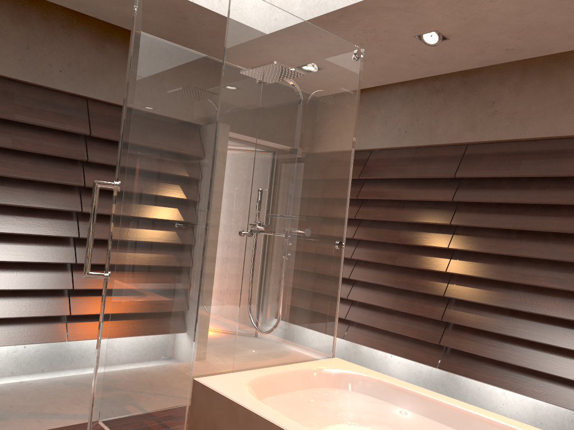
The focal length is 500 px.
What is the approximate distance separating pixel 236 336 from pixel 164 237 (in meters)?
0.97

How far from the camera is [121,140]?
6.44 ft

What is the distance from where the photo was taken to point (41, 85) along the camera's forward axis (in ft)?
11.5

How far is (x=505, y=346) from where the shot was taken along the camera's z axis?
3569 mm

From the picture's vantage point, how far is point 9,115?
3297 mm

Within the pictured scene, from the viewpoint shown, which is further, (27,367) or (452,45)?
(27,367)

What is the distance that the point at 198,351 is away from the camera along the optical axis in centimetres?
213

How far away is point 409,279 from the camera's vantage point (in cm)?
420

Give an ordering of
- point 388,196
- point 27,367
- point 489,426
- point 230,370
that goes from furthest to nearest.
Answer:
1. point 388,196
2. point 27,367
3. point 230,370
4. point 489,426

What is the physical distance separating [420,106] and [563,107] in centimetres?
118

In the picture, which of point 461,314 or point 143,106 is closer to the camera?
point 143,106

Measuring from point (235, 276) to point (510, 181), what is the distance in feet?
8.01

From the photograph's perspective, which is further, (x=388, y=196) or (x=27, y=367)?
(x=388, y=196)

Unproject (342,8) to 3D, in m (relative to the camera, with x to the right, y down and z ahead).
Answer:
(0.33, -1.22, 2.94)

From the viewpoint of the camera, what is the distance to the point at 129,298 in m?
2.84

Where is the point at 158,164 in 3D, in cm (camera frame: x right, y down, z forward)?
(-75, -30, 293)

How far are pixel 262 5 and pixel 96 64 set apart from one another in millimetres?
1972

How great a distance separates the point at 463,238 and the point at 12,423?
323cm

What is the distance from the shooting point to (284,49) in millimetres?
2368

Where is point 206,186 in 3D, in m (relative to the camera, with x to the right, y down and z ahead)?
(-0.51, -0.18, 3.15)

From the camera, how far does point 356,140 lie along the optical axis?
4.84 meters

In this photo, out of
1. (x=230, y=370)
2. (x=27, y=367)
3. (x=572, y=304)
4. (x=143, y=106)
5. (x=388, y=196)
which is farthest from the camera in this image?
(x=388, y=196)

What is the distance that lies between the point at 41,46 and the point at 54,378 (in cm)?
230
